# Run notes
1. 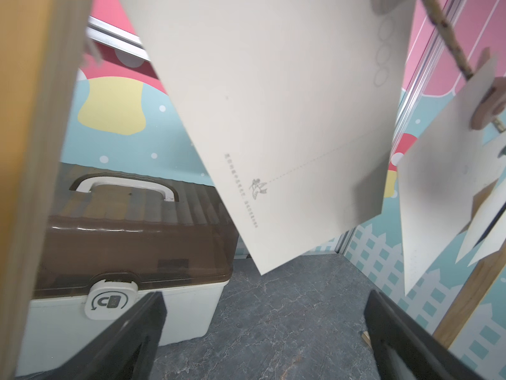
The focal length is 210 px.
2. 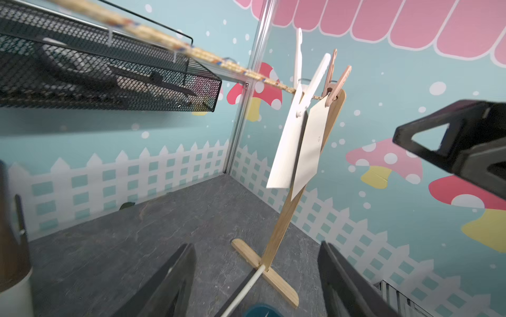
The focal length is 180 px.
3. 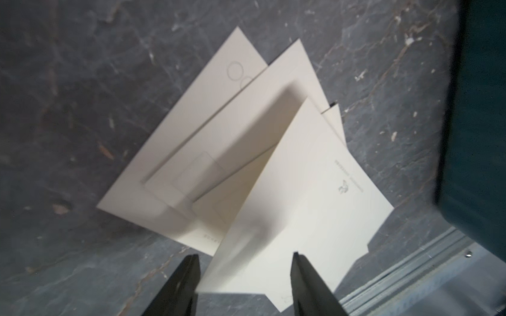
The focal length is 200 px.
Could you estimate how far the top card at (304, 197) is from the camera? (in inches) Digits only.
4.6

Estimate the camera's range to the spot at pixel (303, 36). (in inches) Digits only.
3.5

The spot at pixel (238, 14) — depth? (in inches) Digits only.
3.0

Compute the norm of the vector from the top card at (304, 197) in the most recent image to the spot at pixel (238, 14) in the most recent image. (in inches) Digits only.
3.6

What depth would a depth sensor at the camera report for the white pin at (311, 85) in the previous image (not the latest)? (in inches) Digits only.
7.4

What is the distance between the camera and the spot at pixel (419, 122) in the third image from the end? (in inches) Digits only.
27.9

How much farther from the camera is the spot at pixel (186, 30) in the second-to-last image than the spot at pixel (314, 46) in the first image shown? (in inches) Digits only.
15.9

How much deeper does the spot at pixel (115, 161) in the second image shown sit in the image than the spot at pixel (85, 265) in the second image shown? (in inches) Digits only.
4.6

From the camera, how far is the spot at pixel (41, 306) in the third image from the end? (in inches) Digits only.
9.4

